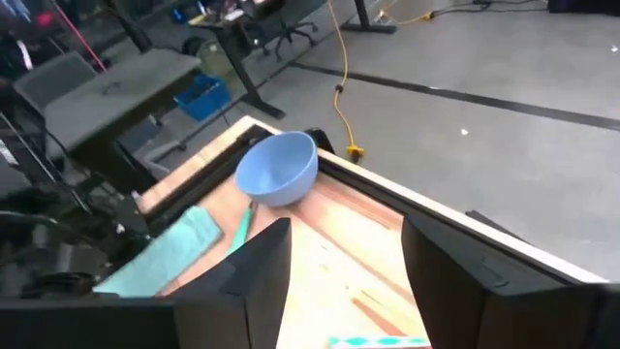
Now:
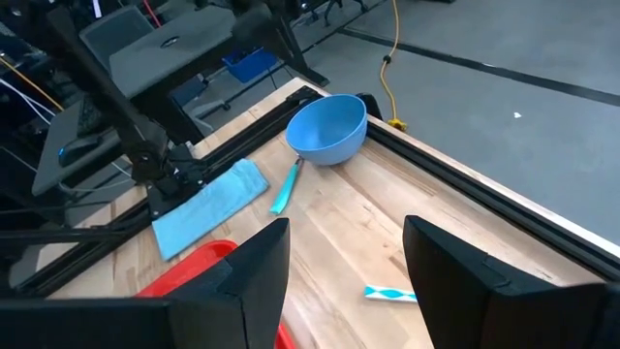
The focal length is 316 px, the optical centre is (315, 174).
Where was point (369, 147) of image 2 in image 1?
[323, 183]
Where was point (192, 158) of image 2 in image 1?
[138, 211]
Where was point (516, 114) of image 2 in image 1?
[463, 131]
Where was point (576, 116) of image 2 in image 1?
[516, 129]
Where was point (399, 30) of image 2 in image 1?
[348, 60]
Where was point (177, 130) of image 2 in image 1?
[124, 180]
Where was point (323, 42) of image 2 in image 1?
[276, 76]
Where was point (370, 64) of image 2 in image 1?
[323, 94]
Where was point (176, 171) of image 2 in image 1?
[120, 228]
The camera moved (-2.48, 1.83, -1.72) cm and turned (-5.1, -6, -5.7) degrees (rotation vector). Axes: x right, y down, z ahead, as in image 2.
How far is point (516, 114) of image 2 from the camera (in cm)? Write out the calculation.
Match in image 1: (463, 131)
Lens distortion: small
Corrected for the turn = (463, 131) rotated by (5.1, 6, 5.7) degrees = (514, 116)
Parallax in x = 514 − 516 = -2 px, too small to triangulate
Depth by eye ≈ 162.5 cm
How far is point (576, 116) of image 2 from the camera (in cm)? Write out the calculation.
Match in image 1: (516, 129)
Lens distortion: small
Corrected for the turn = (516, 129) rotated by (5.1, 6, 5.7) degrees = (575, 119)
Parallax in y = 119 − 116 = 3 px, too small to triangulate
Depth by eye ≈ 148.6 cm
